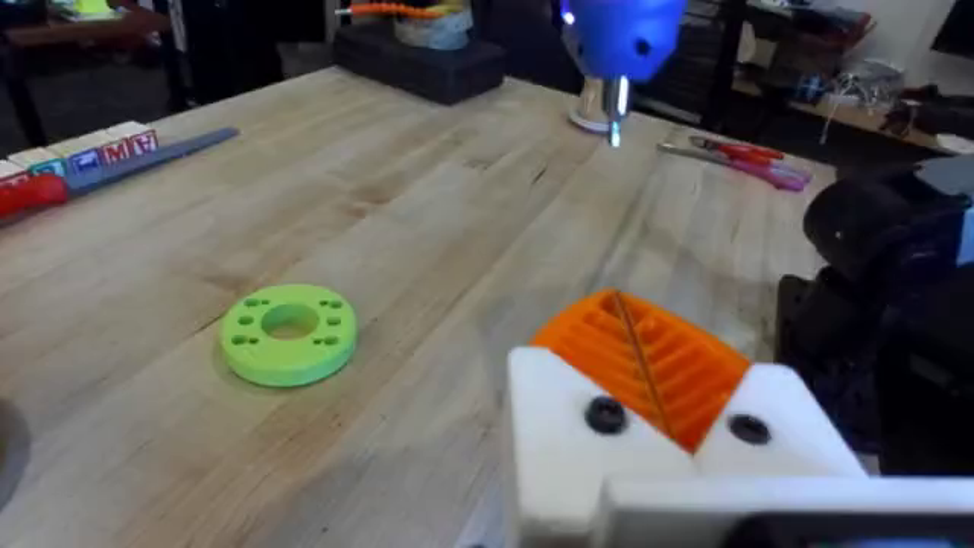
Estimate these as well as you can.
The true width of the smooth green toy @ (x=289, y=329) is nine centimetres.
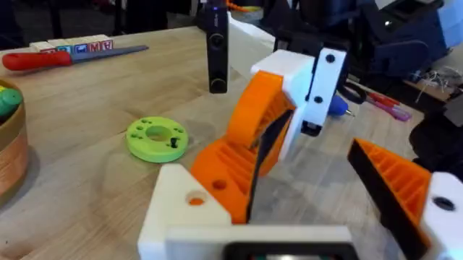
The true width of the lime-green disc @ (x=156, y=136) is nine centimetres.
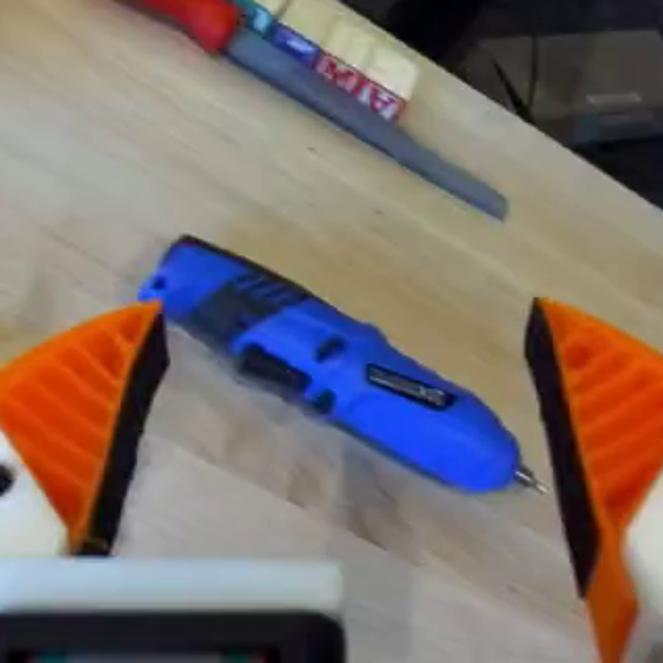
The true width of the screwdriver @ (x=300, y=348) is five centimetres.
